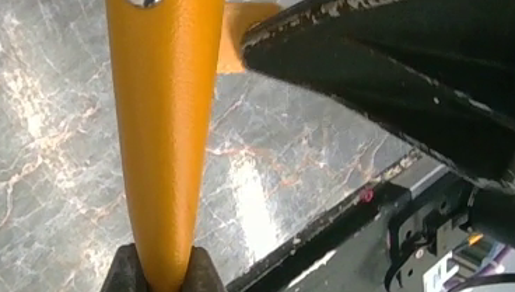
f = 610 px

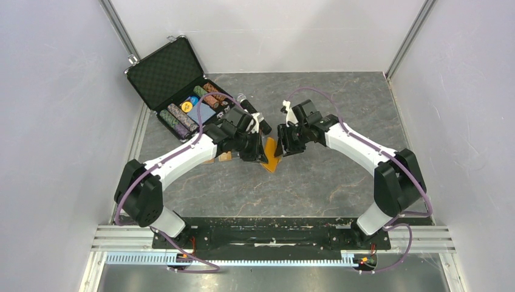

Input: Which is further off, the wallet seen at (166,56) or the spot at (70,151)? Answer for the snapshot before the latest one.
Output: The spot at (70,151).
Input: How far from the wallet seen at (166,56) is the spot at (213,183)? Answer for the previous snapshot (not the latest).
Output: Around 23.0 cm.
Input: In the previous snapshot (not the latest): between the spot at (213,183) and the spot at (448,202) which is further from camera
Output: The spot at (448,202).
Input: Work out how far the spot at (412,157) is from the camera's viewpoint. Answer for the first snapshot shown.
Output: Around 44.2 cm.
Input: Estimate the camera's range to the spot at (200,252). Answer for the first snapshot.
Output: Around 13.2 cm.
